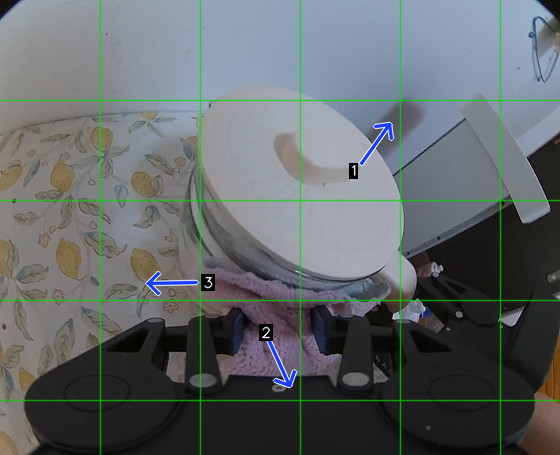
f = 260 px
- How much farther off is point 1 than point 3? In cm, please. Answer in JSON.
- {"estimate_cm": 32.0}
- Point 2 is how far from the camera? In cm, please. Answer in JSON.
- {"estimate_cm": 5.8}
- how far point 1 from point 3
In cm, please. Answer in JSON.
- {"estimate_cm": 60.8}
